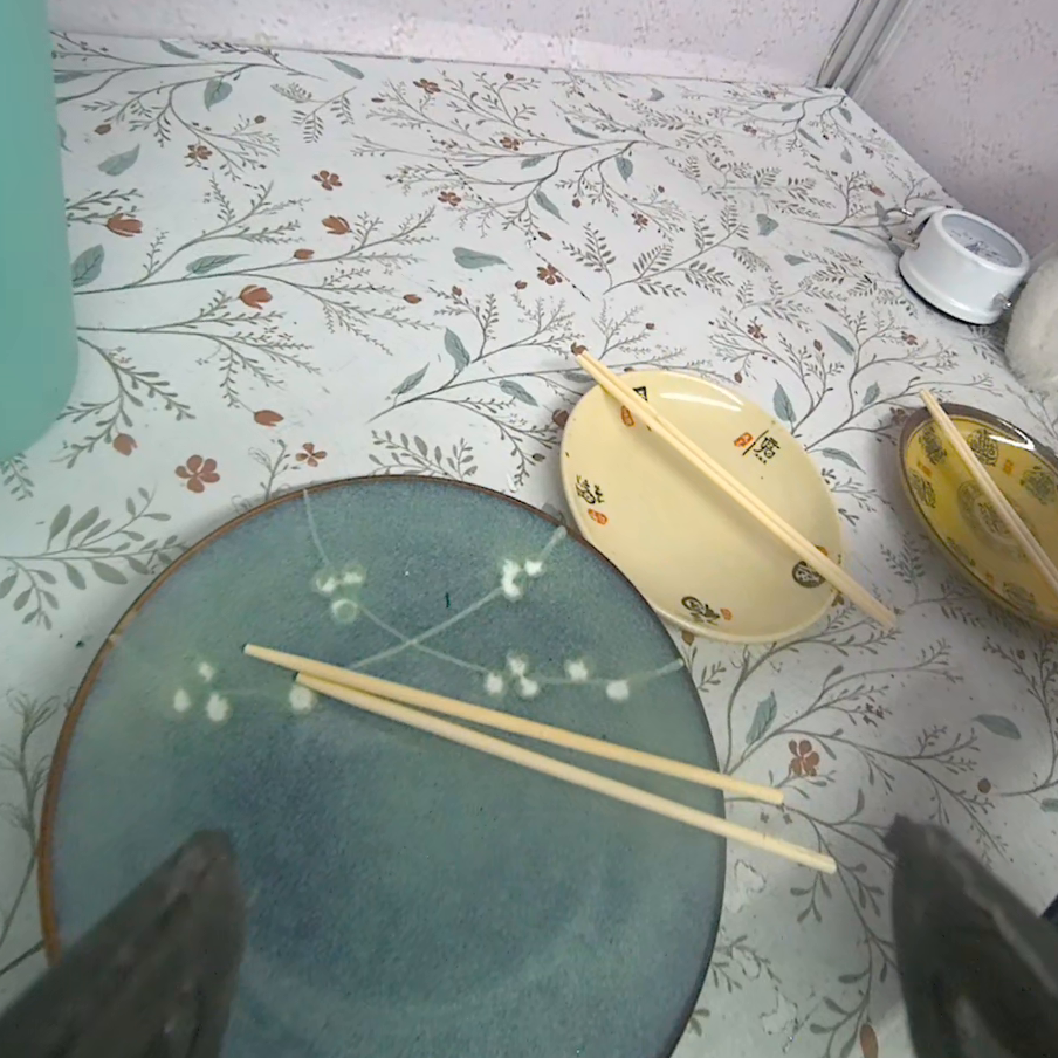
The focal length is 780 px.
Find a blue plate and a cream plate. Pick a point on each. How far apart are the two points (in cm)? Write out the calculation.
Blue plate: pixel (482, 919), depth ≈ 24.6 cm
Cream plate: pixel (700, 558), depth ≈ 37.1 cm
Difference in the image plane ≈ 12.0 cm
Depth difference = 37.1 − 24.6 = 12.5 cm
Total distance = √(difference in the image plane² + depth difference²) = √(12.0² + 12.5²) = 17.3 cm
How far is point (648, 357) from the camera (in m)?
0.455
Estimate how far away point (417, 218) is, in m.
0.466
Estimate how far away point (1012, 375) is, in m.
0.596
